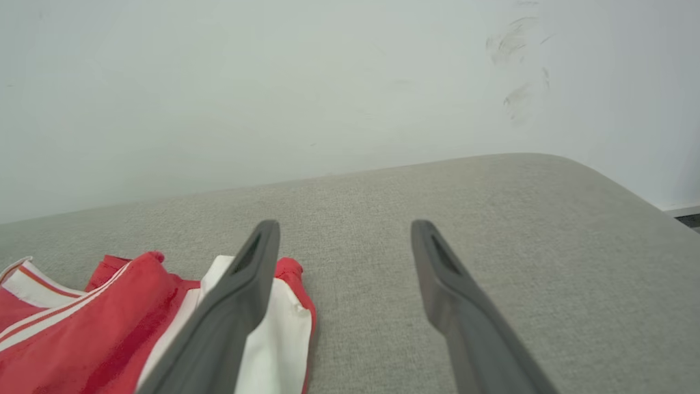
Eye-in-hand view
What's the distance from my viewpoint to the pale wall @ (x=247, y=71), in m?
0.547 m
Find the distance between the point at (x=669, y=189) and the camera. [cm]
73.4 cm
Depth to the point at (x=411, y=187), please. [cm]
37.9 cm
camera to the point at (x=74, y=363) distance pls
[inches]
6.2 in
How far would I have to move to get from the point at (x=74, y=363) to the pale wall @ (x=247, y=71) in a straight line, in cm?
48.6 cm
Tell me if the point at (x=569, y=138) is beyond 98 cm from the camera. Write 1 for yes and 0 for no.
0
